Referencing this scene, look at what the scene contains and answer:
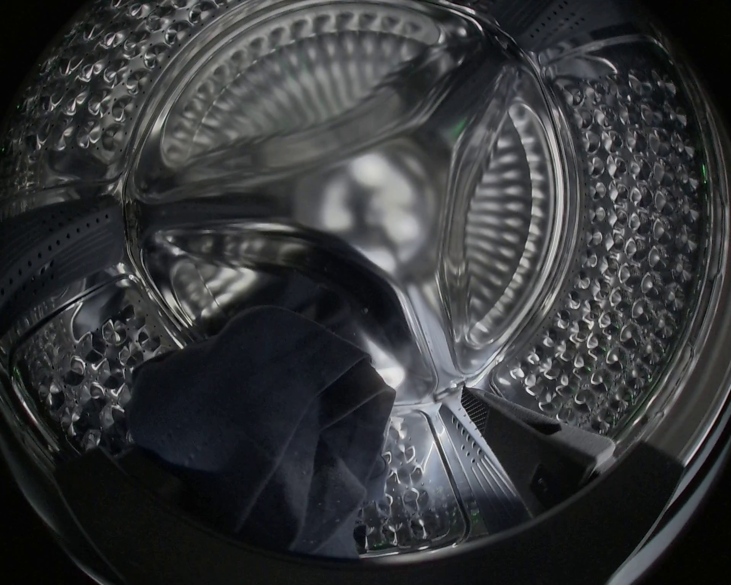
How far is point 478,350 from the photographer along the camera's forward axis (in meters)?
0.220

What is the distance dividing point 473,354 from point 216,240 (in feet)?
0.982

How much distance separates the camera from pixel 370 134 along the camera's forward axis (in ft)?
0.371

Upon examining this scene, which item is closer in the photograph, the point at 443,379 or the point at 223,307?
the point at 223,307

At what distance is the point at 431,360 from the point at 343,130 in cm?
23.1

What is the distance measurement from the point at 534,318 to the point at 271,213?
0.995 ft

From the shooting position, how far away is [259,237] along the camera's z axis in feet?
0.476

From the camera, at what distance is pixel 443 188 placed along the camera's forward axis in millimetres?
132

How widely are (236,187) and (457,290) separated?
210mm

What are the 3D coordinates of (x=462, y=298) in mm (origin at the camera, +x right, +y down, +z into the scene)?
(97, 6, 186)

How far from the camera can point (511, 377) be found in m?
0.198

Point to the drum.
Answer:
(624, 228)

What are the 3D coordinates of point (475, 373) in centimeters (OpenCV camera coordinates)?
(14.3, 10.5, 22.5)

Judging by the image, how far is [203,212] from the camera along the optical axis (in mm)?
133

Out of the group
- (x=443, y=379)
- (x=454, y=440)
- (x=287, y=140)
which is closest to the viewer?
(x=287, y=140)

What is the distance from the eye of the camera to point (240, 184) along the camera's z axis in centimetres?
12.5

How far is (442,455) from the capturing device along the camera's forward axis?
6.72 inches
